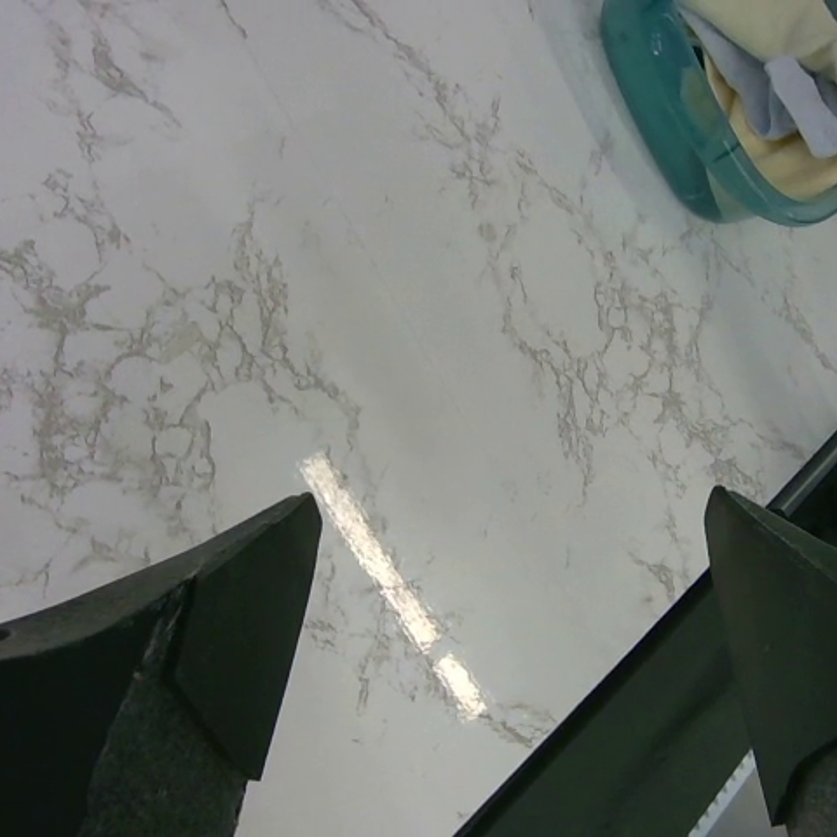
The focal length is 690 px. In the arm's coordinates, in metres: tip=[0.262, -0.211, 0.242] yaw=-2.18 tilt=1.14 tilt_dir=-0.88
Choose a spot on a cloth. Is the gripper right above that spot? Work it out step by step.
Cloth: at (778, 91)
Spot straight below the gripper: (287, 532)
Error right in the image ~ 0.288 m
Error up in the image ~ 0.296 m
Image right, in the arm's axes = (cos(yaw), sin(yaw)) = (cos(-2.18), sin(-2.18)) = (-0.572, -0.820)
Image up, in the arm's axes = (-sin(yaw), cos(yaw)) = (0.820, -0.572)
Move = error right * image right + error up * image up = 0.288 * (-0.572, -0.820) + 0.296 * (0.820, -0.572) = (0.078, -0.405) m
New position = tip + move = (0.262, -0.211) + (0.078, -0.405) = (0.340, -0.616) m
Distance to move = sqrt(0.078**2 + (-0.405)**2) = 0.412 m
Lined up (within 0.02 m)? 0.412 >= 0.02, so no
